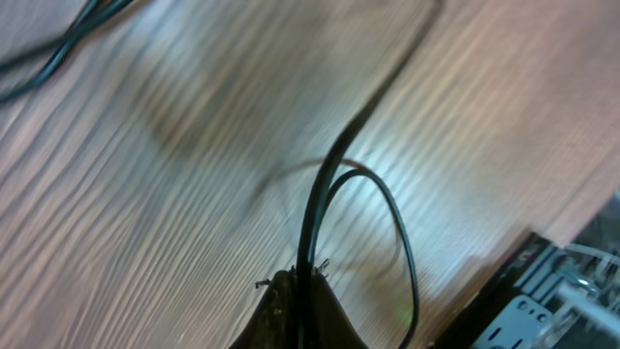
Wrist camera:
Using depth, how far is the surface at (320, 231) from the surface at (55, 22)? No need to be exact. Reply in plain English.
A straight line from the surface at (320, 231) to the surface at (55, 22) would be 18 cm long.
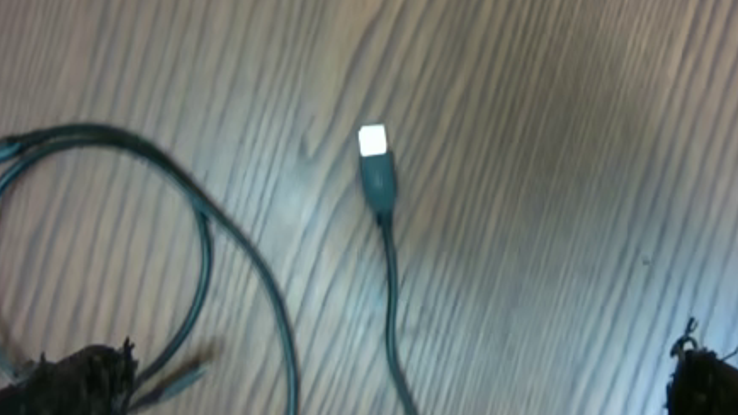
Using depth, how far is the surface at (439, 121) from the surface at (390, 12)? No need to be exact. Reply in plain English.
A straight line from the surface at (439, 121) to the surface at (390, 12) would be 6 cm long.
